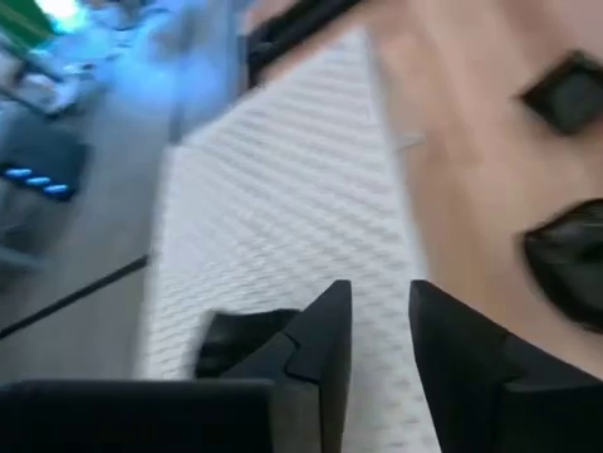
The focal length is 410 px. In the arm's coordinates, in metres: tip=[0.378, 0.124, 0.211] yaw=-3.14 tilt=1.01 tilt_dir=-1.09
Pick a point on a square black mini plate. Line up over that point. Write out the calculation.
Square black mini plate: at (567, 98)
Going straight down, the gripper lands at: (559, 389)
Offset right in the picture: about 0.058 m
Offset up in the picture: about 0.215 m
Picture right, in the arm's axes = (cos(yaw), sin(yaw)) = (cos(-3.14), sin(-3.14)) = (-1.000, -0.002)
Picture up, in the arm's axes = (-sin(yaw), cos(yaw)) = (0.002, -1.000)
Move = offset right * picture right + offset up * picture up = 0.058 * (-1.000, -0.002) + 0.215 * (0.002, -1.000) = (-0.058, -0.215) m
Target = tip + move = (0.378, 0.124) + (-0.058, -0.215) = (0.320, -0.091) m
Distance to move = sqrt((-0.058)^2 + (-0.215)^2) = 0.223 m
Lined up before moving (within 0.02 m)? 0.223 >= 0.02, so no
